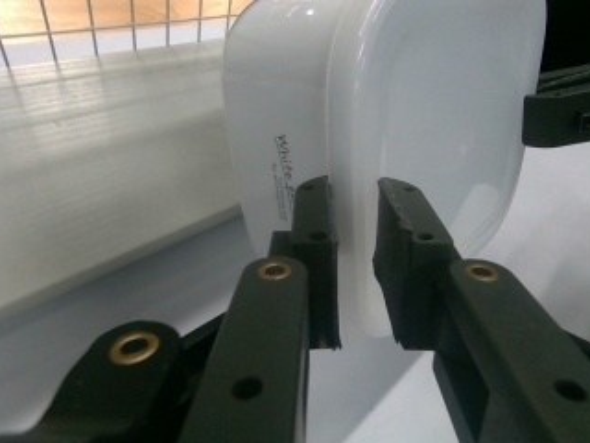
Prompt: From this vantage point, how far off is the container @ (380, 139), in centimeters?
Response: about 11.0cm

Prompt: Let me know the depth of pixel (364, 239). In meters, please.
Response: about 0.115m

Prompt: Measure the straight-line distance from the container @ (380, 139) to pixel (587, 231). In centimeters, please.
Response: about 30.8cm

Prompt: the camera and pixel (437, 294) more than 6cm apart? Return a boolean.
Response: true

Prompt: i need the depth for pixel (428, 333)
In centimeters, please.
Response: about 8.6cm

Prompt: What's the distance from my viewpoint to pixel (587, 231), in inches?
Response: about 12.6in

